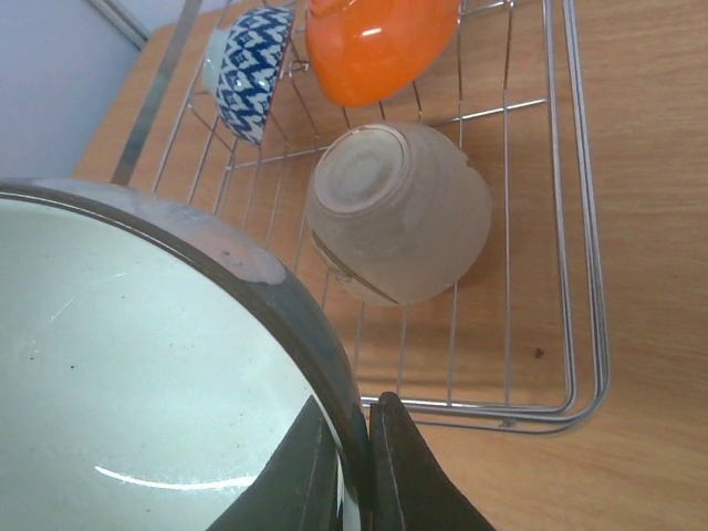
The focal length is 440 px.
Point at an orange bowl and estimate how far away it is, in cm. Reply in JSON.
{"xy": [370, 47], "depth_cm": 26.6}
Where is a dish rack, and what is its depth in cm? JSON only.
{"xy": [505, 353], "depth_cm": 25.2}
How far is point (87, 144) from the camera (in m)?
0.681
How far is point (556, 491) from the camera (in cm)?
21.4
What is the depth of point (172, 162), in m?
0.506
